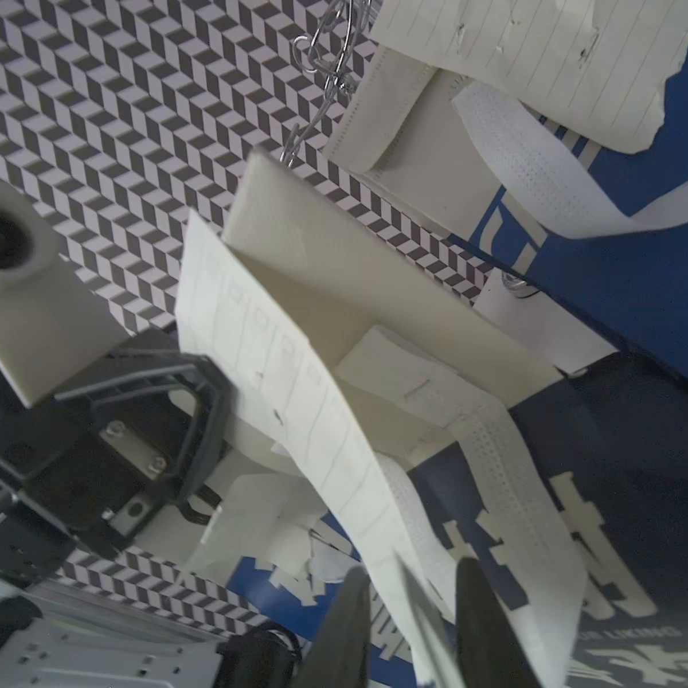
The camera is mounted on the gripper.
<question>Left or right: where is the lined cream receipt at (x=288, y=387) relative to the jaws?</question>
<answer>left</answer>
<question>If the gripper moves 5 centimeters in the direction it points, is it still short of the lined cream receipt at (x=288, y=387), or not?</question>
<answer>no</answer>
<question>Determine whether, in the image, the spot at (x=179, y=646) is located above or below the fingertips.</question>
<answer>below</answer>
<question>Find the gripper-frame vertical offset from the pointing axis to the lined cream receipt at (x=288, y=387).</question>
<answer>up by 2.9 centimeters</answer>
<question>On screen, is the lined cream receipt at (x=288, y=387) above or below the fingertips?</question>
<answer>above</answer>
